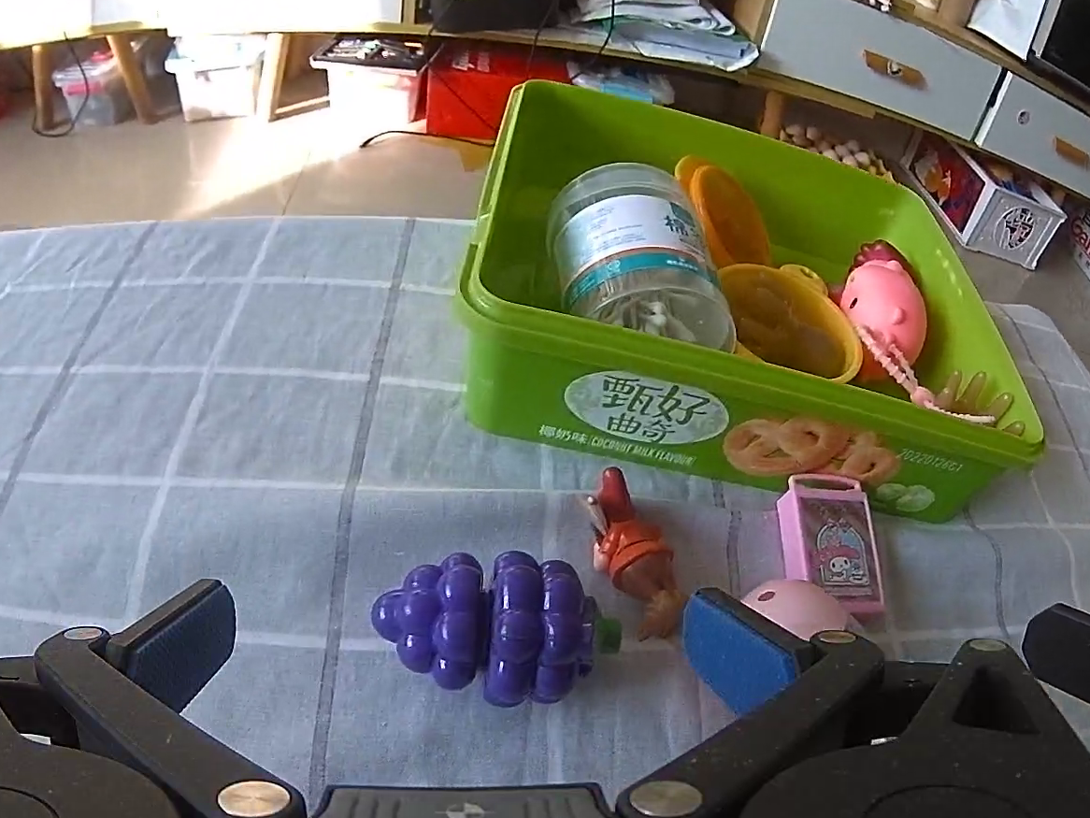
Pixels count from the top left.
Input: If a short strip of tape had to go all the way around its width, which is it less likely to reach around, the purple grape toy or the green bin at <551, 377>?
Output: The green bin.
Input: If claim one is that the green bin at <551, 377> is narrower than the purple grape toy and claim two is that the green bin at <551, 377> is wider than the purple grape toy, which is mistaken, claim one or claim two?
Output: Claim one.
